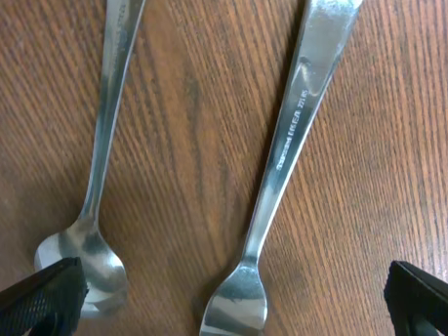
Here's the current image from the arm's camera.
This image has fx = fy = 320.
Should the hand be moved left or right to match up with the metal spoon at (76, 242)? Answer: left
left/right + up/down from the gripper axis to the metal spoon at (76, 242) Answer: 69 millimeters to the left / 21 millimeters down
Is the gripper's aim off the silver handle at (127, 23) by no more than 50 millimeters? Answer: no
